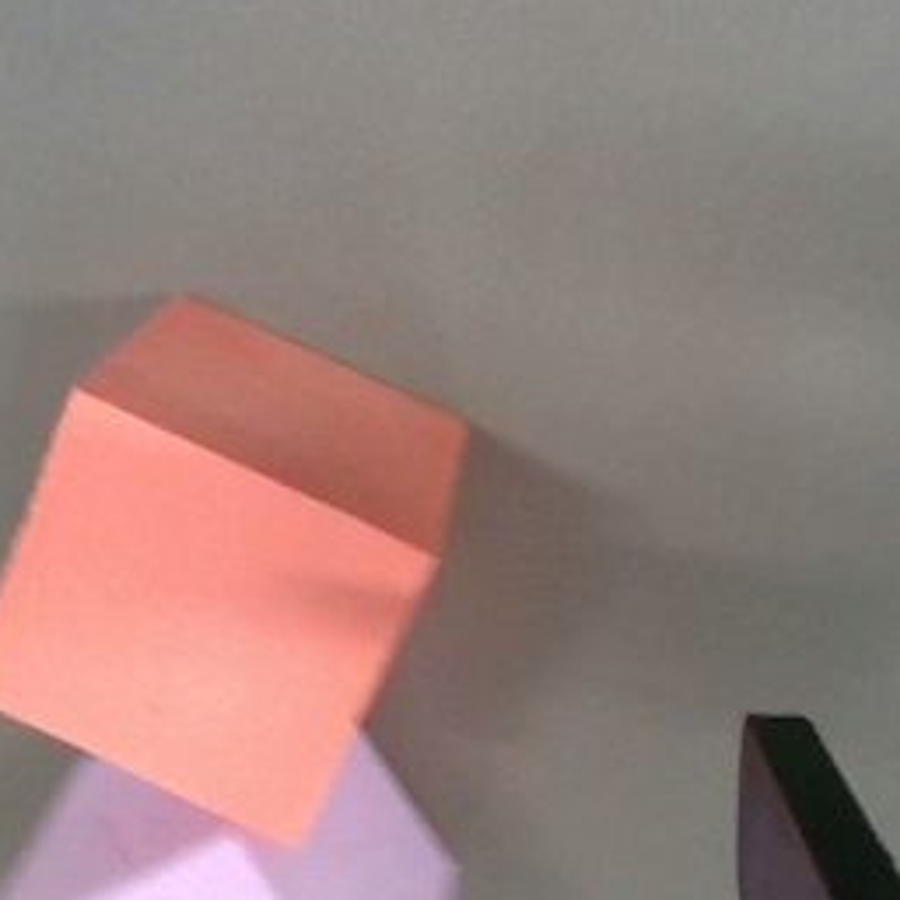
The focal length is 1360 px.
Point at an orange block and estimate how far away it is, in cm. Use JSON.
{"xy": [229, 544], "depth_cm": 21.1}
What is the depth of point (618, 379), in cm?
26.2
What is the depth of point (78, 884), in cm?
24.3
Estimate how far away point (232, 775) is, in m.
0.221
